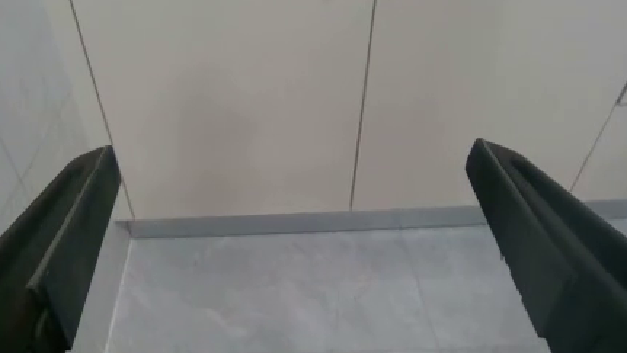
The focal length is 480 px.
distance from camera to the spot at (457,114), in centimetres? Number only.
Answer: 77.0
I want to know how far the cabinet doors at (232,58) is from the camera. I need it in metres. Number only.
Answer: 0.658
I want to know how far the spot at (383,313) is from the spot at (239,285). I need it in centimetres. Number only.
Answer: 26.0
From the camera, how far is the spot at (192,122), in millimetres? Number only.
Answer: 716
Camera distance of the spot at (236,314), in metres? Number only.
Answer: 0.819
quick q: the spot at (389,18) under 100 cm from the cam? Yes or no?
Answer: Yes.
